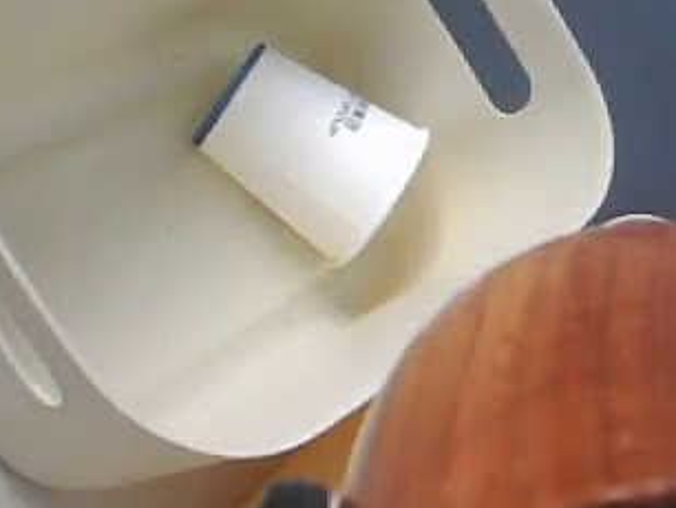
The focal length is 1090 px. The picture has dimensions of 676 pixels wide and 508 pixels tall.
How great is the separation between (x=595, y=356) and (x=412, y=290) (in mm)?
404

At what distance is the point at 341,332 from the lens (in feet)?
1.614

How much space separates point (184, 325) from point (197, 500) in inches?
2.86

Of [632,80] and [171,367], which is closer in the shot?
[171,367]

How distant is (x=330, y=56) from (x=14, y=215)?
0.535 ft

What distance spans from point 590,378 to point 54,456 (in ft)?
1.012

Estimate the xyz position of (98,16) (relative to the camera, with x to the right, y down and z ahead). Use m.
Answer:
(-0.090, -0.090, 0.417)

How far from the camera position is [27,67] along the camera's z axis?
420 mm

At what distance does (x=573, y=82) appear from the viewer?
436 mm

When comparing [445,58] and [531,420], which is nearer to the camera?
[531,420]

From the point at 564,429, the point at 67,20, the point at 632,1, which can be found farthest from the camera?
the point at 632,1

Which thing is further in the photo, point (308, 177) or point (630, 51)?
point (630, 51)

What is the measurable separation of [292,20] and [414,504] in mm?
434

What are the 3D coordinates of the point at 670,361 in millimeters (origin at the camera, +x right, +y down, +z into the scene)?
(27, 9, 87)

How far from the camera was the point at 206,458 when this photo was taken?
304 mm

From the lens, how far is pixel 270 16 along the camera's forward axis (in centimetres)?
50.1

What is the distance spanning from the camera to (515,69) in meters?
0.494

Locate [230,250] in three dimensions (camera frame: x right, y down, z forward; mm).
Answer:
(-47, -1, 483)

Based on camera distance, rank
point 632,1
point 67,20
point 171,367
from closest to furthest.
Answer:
point 67,20
point 171,367
point 632,1

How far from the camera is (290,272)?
495mm

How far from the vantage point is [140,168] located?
473 mm

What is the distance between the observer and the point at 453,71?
47.2cm
